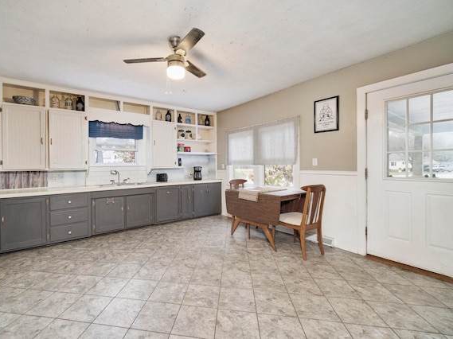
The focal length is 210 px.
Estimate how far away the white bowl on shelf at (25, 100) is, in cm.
301.6
